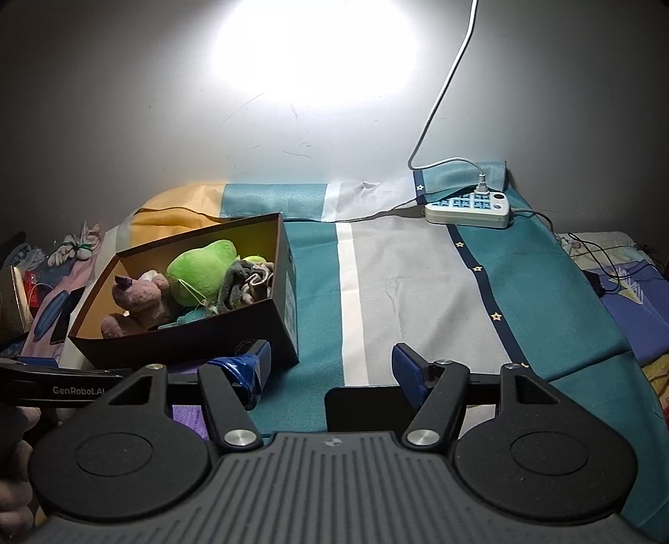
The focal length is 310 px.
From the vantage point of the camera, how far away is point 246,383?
0.317ft

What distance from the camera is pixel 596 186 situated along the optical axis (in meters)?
0.616

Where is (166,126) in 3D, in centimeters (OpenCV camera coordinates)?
(-39.3, -33.8, 58.9)

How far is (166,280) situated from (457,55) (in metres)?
0.630

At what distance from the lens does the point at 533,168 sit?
0.617m

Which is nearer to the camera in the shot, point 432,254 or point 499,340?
point 499,340

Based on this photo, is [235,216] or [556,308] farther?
[235,216]

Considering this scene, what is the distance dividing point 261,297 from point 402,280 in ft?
0.686

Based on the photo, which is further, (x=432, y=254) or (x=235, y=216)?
(x=235, y=216)

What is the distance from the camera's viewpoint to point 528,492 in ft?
0.117

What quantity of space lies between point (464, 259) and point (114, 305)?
0.599 meters

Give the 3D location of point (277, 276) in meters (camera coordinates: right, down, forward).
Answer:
(-0.066, 0.006, 0.350)

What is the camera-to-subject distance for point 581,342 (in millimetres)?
306

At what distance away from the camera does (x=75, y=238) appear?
2.327ft

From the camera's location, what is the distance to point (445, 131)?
0.593 meters

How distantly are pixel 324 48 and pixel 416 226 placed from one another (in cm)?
40.1

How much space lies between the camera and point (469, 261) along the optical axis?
0.474 metres

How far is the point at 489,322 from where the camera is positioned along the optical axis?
37.5cm

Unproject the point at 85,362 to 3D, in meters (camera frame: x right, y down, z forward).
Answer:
(-0.466, 0.170, 0.424)

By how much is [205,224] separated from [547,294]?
26.68 inches

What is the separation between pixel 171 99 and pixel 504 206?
2.428ft
